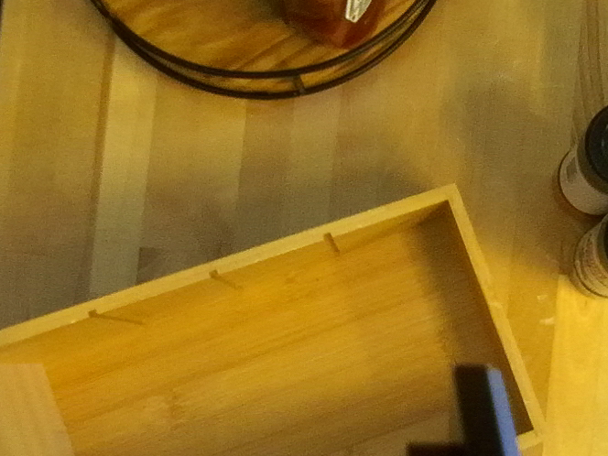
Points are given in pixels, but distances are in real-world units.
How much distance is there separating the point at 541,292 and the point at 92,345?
26.8 centimetres

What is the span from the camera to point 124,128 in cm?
60.8

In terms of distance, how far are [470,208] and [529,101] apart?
74 mm

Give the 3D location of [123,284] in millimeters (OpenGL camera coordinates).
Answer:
(-109, -35, -595)

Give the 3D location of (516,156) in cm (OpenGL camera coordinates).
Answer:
(12.9, 4.3, -58.1)

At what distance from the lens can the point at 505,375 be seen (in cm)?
51.4

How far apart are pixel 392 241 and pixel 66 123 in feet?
0.703

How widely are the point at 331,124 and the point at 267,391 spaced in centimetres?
16.6

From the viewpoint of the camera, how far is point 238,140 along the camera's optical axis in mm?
600

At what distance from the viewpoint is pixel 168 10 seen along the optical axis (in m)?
0.588

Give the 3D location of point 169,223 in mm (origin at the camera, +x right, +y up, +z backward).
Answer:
(-81, 2, -597)

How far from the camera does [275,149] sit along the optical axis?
59.7 centimetres

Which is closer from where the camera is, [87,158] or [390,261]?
[390,261]

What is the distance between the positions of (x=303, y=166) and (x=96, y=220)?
131mm

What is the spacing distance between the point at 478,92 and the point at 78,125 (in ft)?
0.805

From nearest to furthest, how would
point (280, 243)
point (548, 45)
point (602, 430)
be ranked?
point (280, 243)
point (602, 430)
point (548, 45)

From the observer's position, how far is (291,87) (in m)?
0.588

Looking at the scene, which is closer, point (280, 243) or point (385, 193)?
point (280, 243)

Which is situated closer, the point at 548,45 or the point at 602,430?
the point at 602,430

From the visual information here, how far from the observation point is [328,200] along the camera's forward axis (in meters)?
0.589

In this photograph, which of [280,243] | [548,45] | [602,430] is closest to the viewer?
[280,243]

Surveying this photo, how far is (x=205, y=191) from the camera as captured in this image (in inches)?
23.53

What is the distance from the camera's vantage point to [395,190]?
0.586 meters
